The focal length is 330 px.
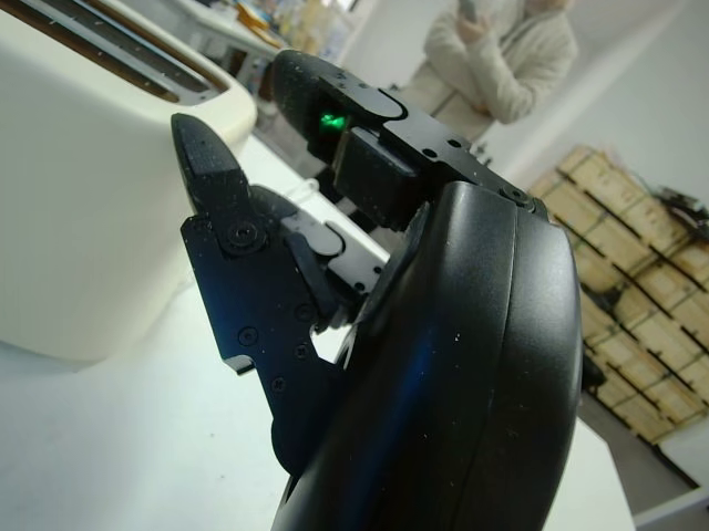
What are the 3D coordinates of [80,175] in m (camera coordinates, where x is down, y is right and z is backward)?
(-0.032, -0.100, -0.125)

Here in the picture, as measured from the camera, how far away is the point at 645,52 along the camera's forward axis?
7.263ft

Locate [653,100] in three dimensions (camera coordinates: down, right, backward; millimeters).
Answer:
(-1114, 2127, -2245)

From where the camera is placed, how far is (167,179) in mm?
136

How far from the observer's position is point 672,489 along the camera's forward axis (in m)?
2.288

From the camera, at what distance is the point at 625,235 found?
2288 mm

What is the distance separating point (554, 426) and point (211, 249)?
7.3 cm

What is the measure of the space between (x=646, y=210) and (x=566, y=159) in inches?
23.88

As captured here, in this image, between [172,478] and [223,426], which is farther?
[223,426]

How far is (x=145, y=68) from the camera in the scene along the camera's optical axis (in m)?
0.160

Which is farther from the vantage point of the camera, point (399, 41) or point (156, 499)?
point (399, 41)

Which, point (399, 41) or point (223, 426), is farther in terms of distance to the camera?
point (399, 41)

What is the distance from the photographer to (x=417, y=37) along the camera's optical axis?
2639 mm

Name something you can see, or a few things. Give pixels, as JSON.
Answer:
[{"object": "light sweater", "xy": [504, 61]}]

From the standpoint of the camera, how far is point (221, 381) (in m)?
0.247

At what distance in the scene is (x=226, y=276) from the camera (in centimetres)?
7.6

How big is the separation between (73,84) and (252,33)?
4.716 ft

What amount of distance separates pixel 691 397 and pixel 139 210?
11.381ft
